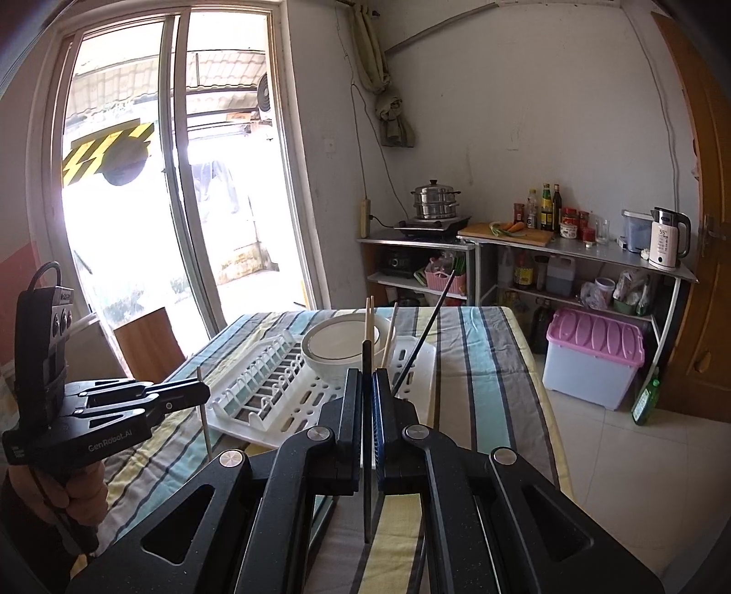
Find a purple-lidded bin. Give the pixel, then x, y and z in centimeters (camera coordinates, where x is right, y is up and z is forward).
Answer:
(594, 352), at (100.4, -19.8, 90.4)

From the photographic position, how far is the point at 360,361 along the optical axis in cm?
38.7

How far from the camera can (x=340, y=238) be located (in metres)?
1.616

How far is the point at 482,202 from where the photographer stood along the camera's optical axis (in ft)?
5.028

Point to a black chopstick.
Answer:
(367, 503)

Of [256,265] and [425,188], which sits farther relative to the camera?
[256,265]

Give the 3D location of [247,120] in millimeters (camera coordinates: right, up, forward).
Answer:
(-1367, 2193, 2583)

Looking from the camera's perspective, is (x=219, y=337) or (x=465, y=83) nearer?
(x=219, y=337)

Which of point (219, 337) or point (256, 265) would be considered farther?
point (256, 265)

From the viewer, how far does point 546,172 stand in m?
1.179

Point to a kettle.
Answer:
(667, 242)

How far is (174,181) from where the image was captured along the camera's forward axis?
3.277 ft

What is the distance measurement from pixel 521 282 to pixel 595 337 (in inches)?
21.43

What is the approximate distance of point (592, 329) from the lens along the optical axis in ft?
3.415

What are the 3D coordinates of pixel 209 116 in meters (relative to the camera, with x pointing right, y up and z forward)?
(-1.707, 2.109, 2.232)

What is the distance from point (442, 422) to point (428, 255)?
4.491ft

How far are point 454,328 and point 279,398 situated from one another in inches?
14.90

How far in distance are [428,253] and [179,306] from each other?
1399 millimetres

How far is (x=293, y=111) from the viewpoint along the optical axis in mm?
1239

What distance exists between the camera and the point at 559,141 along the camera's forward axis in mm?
1039
